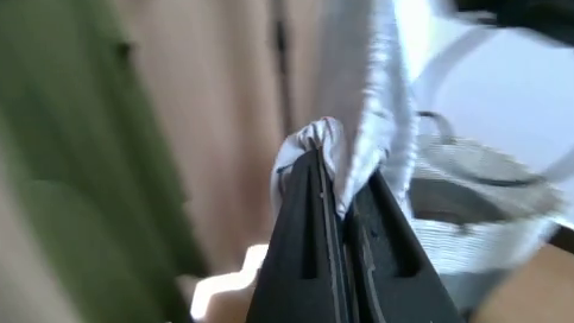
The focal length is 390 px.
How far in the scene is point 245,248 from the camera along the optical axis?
1055mm

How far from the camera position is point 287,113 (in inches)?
38.50

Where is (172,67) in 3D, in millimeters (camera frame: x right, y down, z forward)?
(-204, -170, 716)

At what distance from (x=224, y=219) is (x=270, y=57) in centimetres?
39.8

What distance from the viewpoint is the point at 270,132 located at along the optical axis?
961 mm

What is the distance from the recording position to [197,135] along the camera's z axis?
0.811 m

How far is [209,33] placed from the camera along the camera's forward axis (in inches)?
29.23

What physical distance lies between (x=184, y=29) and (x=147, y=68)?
3.76 inches

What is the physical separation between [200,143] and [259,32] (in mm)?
261

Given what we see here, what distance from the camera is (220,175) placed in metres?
0.894

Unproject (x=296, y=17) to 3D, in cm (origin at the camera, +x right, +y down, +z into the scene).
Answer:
(2.3, -32.2, 88.1)

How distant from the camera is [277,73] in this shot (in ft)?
2.969

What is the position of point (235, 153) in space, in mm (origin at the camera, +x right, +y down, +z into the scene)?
(-116, -18, 905)

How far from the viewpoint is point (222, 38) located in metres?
0.768

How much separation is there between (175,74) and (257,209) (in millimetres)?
444

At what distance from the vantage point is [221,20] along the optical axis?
0.751m
